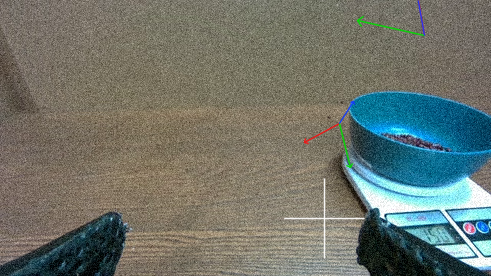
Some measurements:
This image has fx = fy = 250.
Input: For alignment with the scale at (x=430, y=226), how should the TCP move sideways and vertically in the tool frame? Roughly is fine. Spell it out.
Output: right by two hundred two millimetres, down by one hundred thirty-three millimetres
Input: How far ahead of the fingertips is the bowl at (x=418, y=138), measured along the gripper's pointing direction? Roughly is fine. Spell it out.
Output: two hundred sixty-six millimetres
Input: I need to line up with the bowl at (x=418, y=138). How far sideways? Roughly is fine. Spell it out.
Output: right by two hundred sixty millimetres
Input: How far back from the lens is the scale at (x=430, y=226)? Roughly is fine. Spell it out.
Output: two hundred seventy millimetres
